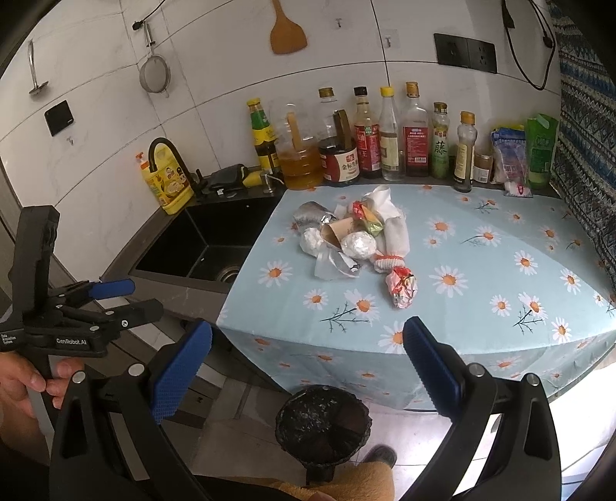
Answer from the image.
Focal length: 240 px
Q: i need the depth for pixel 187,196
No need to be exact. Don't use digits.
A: seventy-eight centimetres
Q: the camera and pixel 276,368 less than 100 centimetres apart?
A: yes
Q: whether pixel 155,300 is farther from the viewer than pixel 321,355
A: no
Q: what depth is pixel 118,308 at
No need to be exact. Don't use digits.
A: thirteen centimetres
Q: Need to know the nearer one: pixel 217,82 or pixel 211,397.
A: pixel 217,82
